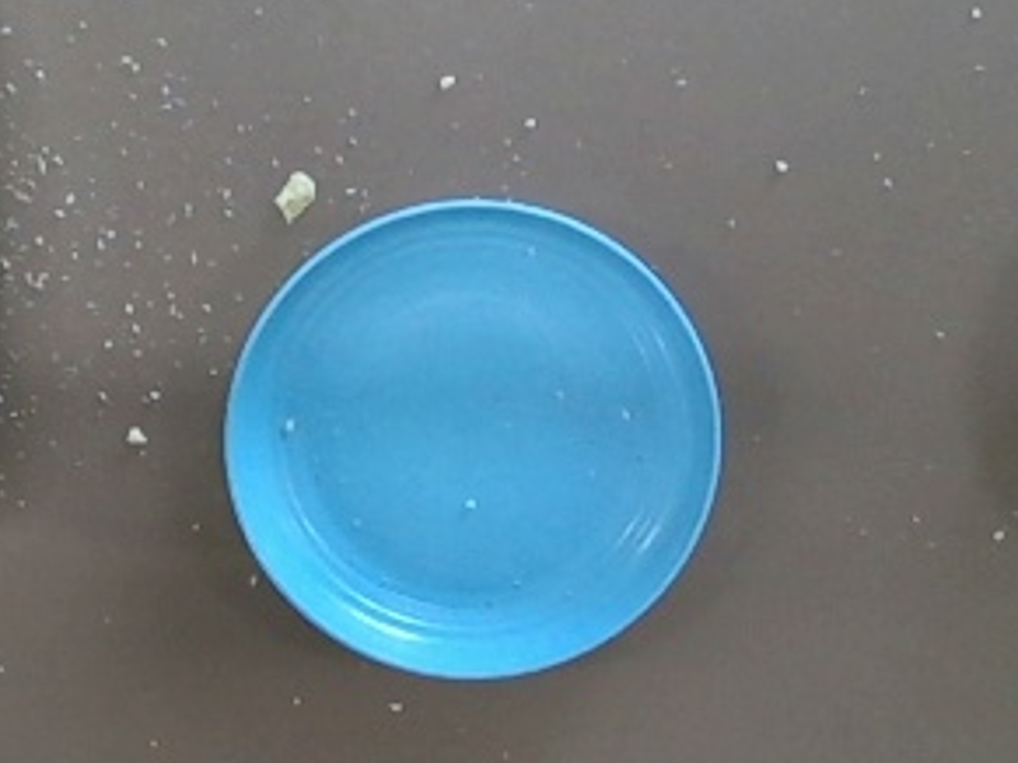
Do you know how wide the blue plate is in metres? Roughly is fine. Digits only. 0.20
What depth does the camera see the blue plate at in metres? Roughly is fine. Digits only. 0.56
